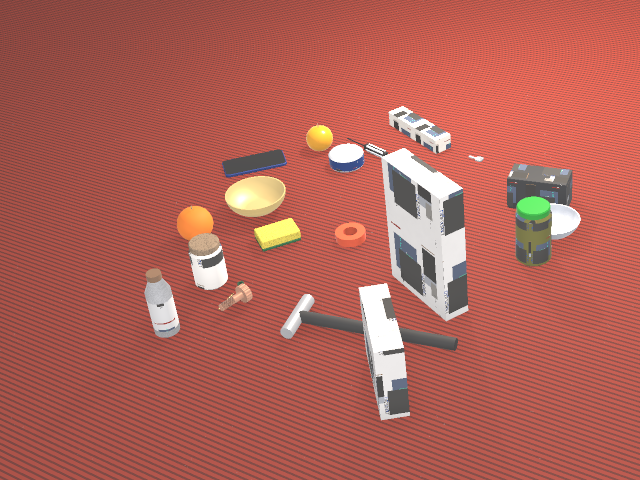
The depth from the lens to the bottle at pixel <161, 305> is 2.09 m.
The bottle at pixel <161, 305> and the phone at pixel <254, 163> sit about 0.65 m from each other.
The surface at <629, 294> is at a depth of 2.08 m.
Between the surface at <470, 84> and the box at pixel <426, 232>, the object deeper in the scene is the surface at <470, 84>.
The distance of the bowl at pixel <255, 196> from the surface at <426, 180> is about 0.65 m.
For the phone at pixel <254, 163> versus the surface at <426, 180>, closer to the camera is the surface at <426, 180>.
